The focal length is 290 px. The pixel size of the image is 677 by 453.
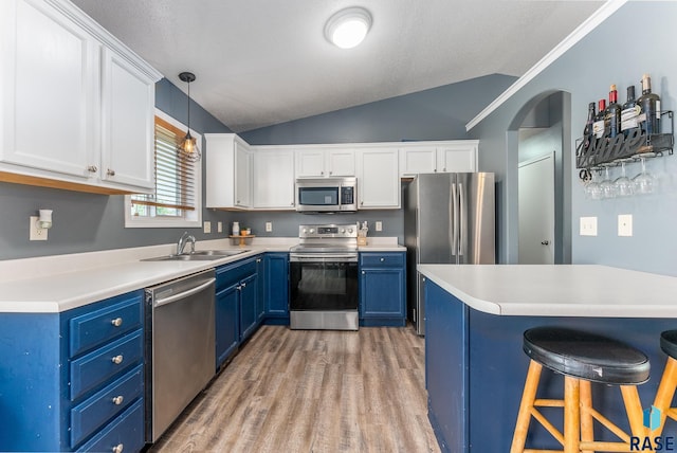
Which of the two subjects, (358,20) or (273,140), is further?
(273,140)

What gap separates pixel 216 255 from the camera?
2.61 m

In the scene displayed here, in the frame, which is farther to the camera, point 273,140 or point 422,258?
point 273,140

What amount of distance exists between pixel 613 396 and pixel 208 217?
10.9 feet

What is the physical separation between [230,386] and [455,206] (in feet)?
8.33

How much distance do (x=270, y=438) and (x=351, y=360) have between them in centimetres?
101

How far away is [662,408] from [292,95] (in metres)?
3.37

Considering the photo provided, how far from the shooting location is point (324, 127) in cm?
379

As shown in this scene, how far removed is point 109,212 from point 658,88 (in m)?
3.13

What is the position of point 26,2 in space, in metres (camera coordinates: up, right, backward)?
(0.89, -1.24, -1.14)

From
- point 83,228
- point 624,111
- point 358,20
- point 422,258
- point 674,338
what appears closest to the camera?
point 674,338

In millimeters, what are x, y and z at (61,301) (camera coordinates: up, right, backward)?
(-261, -967, -1002)

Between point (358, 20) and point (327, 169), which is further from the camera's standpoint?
point (327, 169)

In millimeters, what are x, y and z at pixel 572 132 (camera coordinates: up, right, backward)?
(624, 1562, -1911)

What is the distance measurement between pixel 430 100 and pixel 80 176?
3.68 metres

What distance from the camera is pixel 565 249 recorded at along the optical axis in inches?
102

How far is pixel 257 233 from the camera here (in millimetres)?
3883

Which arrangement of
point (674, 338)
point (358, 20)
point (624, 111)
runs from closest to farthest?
point (674, 338) → point (624, 111) → point (358, 20)

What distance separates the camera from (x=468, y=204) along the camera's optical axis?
2914 millimetres

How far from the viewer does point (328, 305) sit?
314 centimetres

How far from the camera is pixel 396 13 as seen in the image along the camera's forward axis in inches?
85.0

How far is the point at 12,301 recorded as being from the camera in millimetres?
1005

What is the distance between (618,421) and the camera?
1.14 m
